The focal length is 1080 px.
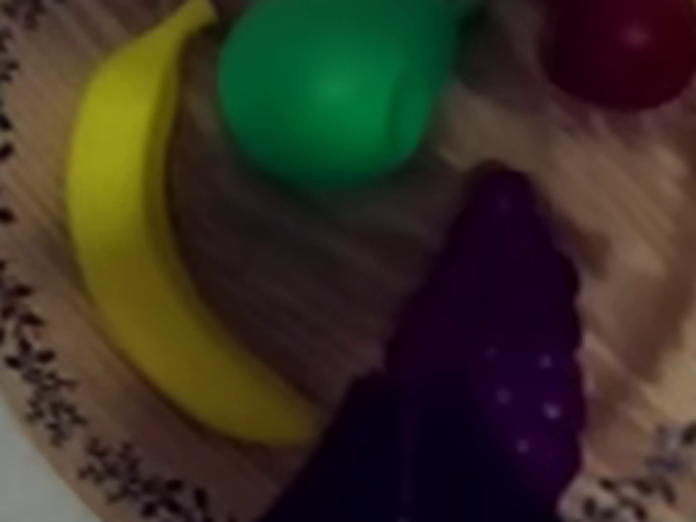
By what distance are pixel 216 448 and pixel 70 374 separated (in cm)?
5.2

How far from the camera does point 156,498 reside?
12.91 inches

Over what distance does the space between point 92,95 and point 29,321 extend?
7.5cm

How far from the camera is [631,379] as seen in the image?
31.1cm

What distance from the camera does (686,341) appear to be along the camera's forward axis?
1.012 ft

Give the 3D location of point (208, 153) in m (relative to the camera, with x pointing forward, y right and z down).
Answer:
(0.328, -0.043, -0.033)

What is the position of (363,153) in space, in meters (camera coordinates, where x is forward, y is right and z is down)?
(0.278, 0.004, -0.028)

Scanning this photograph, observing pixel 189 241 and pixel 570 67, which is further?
pixel 189 241

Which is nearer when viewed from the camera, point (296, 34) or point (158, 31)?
point (296, 34)

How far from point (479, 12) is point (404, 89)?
0.148ft

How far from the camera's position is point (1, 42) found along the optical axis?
32.6cm

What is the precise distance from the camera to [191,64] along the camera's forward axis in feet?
1.050

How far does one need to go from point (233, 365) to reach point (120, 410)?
41 millimetres

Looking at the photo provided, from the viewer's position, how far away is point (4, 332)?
335 millimetres

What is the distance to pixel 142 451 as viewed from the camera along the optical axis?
328 mm

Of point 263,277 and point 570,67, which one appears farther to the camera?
point 263,277

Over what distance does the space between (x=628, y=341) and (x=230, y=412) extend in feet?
0.393

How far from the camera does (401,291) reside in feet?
1.062

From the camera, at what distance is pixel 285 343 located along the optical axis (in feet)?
1.089

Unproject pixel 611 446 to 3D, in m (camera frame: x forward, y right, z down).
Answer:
(0.312, 0.078, 0.056)
